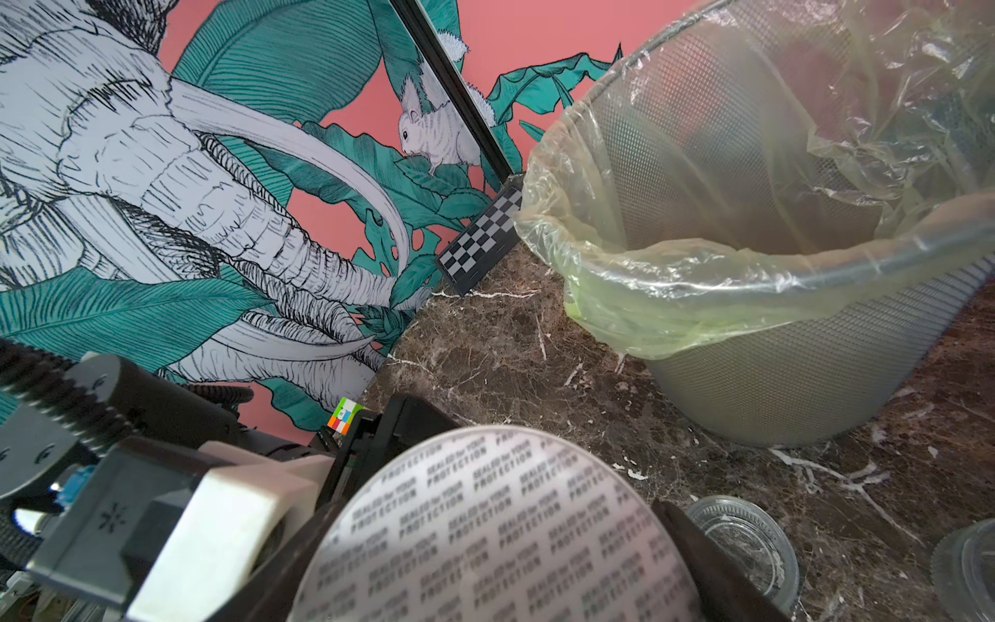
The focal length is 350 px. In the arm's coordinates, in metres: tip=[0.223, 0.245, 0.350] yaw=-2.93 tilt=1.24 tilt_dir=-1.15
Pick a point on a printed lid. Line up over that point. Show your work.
Printed lid: at (501, 526)
Where the gripper would land: (495, 518)
Offset right in the image: about 0.015 m
Offset up in the image: about -0.007 m
Image right, in the arm's axes = (cos(yaw), sin(yaw)) = (cos(-2.93), sin(-2.93)) = (-0.978, -0.210)
Image up, in the arm's axes = (-sin(yaw), cos(yaw)) = (0.210, -0.978)
Move = offset right * image right + offset up * image up = 0.015 * (-0.978, -0.210) + (-0.007) * (0.210, -0.978) = (-0.016, 0.004) m
New position = tip + move = (0.223, 0.245) + (-0.016, 0.004) = (0.207, 0.249) m
Length of the move = sqrt((-0.016)^2 + 0.004^2) = 0.016 m
Lined up to begin with (within 0.02 m)? 0.016 < 0.02, so yes
